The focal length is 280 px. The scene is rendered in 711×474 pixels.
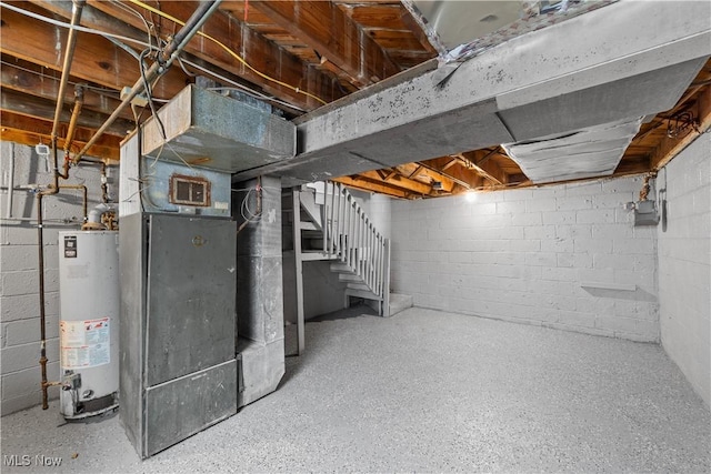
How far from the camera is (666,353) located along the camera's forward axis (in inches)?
119

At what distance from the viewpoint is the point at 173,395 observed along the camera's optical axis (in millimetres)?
1760

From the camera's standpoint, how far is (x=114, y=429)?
1903 millimetres

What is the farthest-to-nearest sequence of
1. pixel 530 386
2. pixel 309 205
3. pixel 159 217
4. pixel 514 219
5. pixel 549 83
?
pixel 514 219 > pixel 309 205 > pixel 530 386 > pixel 159 217 > pixel 549 83

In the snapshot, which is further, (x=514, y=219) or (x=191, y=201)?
(x=514, y=219)

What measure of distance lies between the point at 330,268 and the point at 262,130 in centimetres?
324

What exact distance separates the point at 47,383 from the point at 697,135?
16.5 feet

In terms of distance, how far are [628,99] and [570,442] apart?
1935 millimetres

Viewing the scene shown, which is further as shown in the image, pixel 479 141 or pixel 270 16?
pixel 479 141

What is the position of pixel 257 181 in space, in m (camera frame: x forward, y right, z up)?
(2.31, -0.80, 0.45)

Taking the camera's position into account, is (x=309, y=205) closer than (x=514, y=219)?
Yes

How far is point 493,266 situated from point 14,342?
5.28 metres

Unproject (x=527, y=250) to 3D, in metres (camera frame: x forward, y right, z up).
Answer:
(4.19, 2.53, -0.20)

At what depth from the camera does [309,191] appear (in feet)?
11.2

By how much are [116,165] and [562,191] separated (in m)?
5.17

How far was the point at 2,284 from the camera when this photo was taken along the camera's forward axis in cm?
206

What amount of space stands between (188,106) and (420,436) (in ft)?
7.54

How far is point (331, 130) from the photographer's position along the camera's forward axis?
5.35 feet

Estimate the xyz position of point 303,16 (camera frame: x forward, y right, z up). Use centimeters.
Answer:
(113, -21, 88)

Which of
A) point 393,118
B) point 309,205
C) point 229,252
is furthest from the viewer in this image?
point 309,205

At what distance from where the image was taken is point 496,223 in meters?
4.46

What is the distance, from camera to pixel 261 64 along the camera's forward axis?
57.8 inches

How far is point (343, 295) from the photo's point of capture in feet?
16.9
